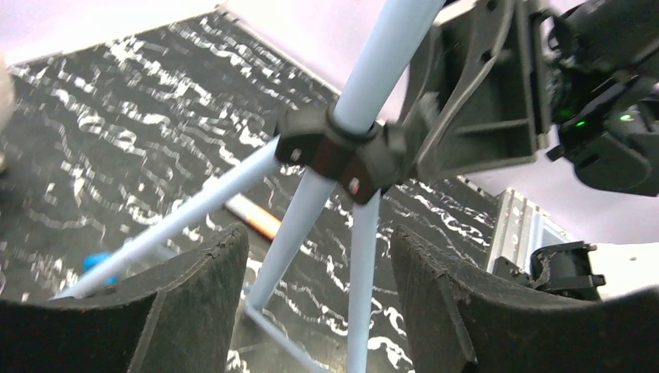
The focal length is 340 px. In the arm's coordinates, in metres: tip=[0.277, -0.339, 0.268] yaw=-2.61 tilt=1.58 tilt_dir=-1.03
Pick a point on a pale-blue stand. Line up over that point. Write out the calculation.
Pale-blue stand: at (403, 23)
Where the gripper would land: (231, 361)
Gap right in the picture ≈ 0.005 m
Gap up in the picture ≈ 0.046 m
Picture right, in the arm's axes = (cos(yaw), sin(yaw)) = (cos(-2.61), sin(-2.61)) = (-0.862, -0.507)
Picture up, in the arm's axes = (-sin(yaw), cos(yaw)) = (0.507, -0.862)
Move = gap right × picture right + gap up × picture up = 0.005 × (-0.862, -0.507) + 0.046 × (0.507, -0.862) = (0.019, -0.042) m
Target = tip + move = (0.277, -0.339) + (0.019, -0.042) = (0.296, -0.381) m
Length of the move = √(0.019² + (-0.042)²) = 0.046 m
Lined up before the move (within 0.02 m)? 0.046 ≥ 0.02, so no
